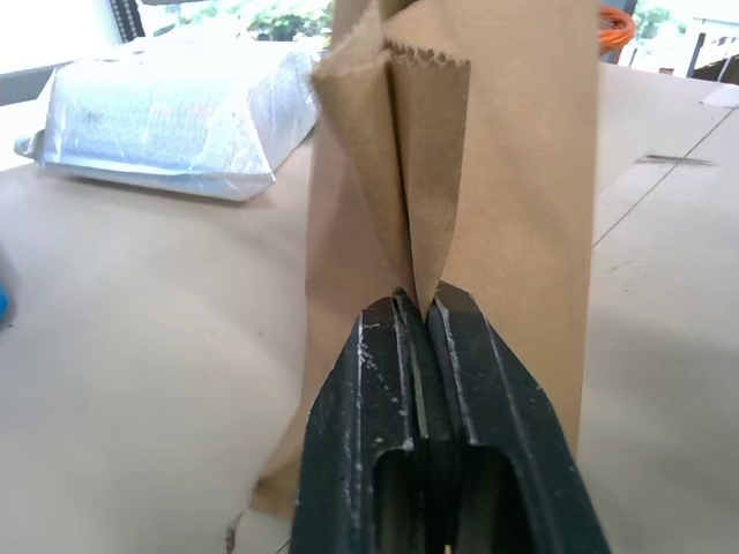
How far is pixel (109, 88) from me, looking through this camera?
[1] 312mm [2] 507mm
1
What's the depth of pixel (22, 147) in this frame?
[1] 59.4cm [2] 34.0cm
2
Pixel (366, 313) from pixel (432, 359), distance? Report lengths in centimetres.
1.3cm
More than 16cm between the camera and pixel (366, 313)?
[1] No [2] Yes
1
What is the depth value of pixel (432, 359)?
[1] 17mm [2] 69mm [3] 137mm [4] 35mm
2
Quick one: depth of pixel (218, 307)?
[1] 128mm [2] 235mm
2
